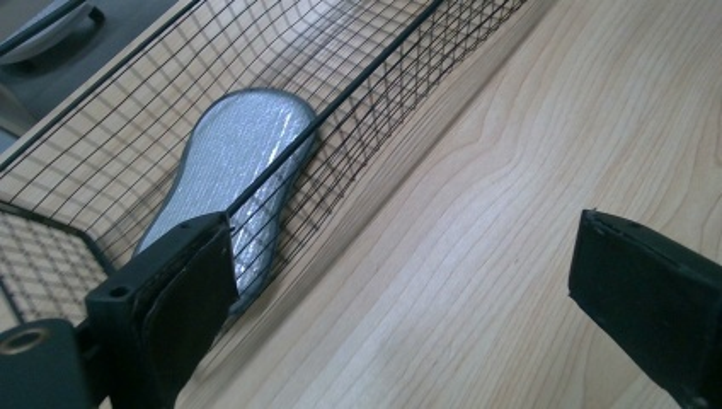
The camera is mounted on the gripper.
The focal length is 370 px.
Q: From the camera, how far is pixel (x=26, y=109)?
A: About 130.1 cm.
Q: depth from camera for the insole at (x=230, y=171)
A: About 24.5 cm.
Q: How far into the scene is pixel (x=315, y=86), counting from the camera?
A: About 29.1 cm.
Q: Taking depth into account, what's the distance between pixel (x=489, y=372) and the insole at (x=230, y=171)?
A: About 19.4 cm.
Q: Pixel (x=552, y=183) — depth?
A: About 21.6 cm.
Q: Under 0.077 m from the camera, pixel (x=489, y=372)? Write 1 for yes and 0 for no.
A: 0
